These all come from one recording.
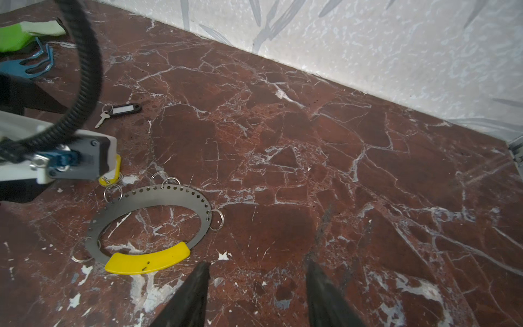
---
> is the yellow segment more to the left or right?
left
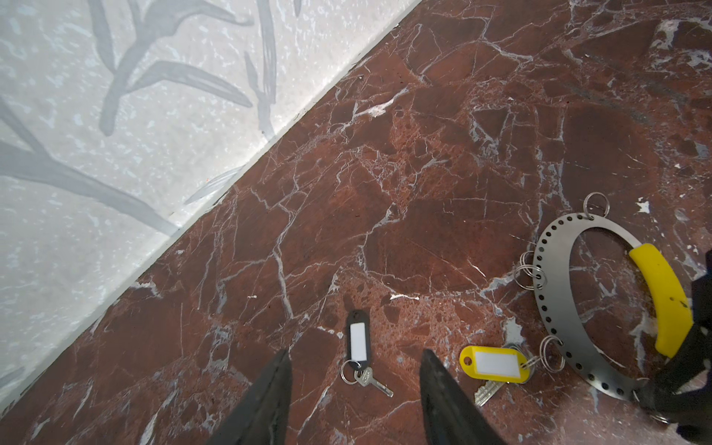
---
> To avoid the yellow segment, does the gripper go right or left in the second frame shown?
left
